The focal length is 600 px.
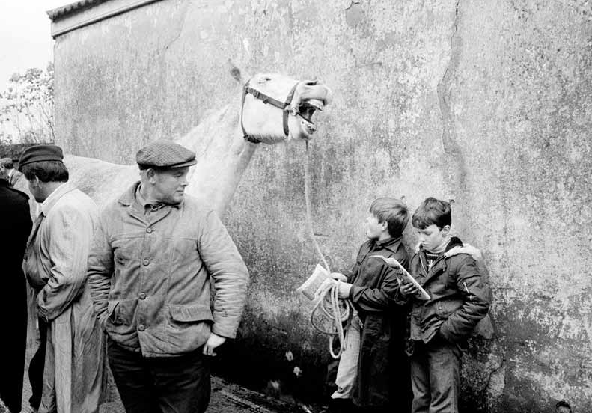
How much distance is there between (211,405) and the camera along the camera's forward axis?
4.80m

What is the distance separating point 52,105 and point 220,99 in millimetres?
7882

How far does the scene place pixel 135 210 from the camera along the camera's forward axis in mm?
2957

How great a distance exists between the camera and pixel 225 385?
207 inches

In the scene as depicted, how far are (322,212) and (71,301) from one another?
1.85 m

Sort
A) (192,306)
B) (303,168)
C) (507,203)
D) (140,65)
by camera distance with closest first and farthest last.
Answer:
(192,306) → (507,203) → (303,168) → (140,65)

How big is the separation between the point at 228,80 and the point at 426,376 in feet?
10.1

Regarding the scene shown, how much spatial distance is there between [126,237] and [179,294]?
37 cm

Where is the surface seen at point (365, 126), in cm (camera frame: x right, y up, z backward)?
(48, 55, -415)

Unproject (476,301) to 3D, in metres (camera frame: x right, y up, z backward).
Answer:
(0.94, -0.50, -3.14)

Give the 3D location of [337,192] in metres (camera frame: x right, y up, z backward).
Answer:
(0.30, 0.10, -4.35)

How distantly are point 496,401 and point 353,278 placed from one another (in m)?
1.09

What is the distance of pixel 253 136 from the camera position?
13.1 ft

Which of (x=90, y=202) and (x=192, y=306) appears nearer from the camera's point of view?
(x=192, y=306)

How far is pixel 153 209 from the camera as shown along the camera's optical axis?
2950mm

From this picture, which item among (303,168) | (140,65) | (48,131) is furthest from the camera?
(48,131)

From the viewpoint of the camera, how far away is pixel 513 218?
133 inches

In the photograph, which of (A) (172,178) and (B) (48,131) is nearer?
(A) (172,178)

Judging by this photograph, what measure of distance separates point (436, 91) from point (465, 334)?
1.50m

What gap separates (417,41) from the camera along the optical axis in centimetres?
384

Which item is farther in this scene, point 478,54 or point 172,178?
point 478,54

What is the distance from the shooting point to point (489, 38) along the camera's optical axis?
3.47 meters

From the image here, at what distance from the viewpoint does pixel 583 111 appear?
10.1 feet
